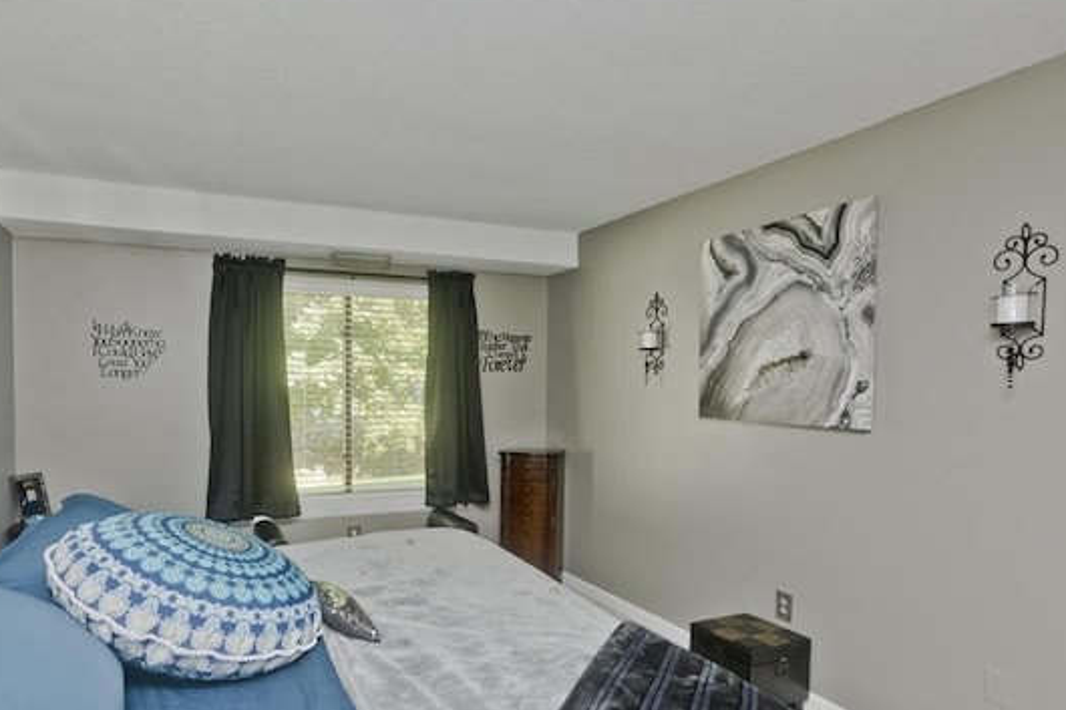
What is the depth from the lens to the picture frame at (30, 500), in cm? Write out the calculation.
Edges: (23, 473), (33, 520)
Real size across the view ~ 24.5 cm
Apparent size = sqrt((33 - 23)**2 + (520 - 473)**2) = 48 px
Focal length ~ 670 px
Distance from the camera = focal length * real size / apparent size = 670 * 24.5 / 48 = 342.0 cm
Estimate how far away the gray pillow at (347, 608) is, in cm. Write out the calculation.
Edges: (315, 580), (364, 641)
Real size across the view ~ 21.9 cm
Apparent size = sqrt((364 - 315)**2 + (641 - 580)**2) = 78 px
Distance from the camera = focal length * real size / apparent size = 670 * 21.9 / 78 = 188.1 cm
